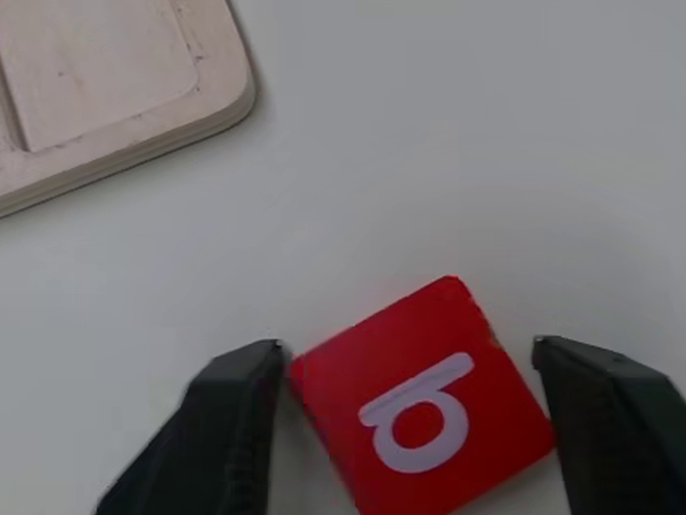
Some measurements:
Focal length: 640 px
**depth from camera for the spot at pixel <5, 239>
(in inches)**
4.6 in

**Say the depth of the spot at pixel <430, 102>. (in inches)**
4.8 in

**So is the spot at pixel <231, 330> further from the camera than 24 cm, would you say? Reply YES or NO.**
NO

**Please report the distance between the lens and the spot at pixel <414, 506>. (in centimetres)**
9.2 cm

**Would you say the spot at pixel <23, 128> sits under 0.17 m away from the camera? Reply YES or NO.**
YES

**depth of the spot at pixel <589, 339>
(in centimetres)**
10.9 cm

